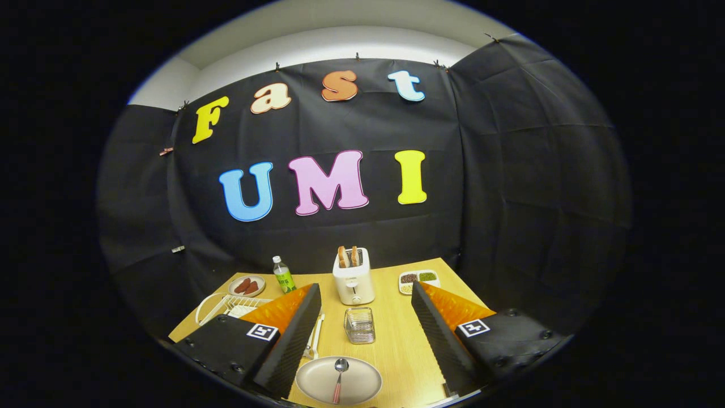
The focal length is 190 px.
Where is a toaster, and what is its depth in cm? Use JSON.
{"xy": [353, 276], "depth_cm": 53.1}
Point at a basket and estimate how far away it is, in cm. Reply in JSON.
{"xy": [359, 325], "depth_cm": 42.8}
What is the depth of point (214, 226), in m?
0.77
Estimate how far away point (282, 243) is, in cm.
84.7
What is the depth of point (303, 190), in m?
0.82
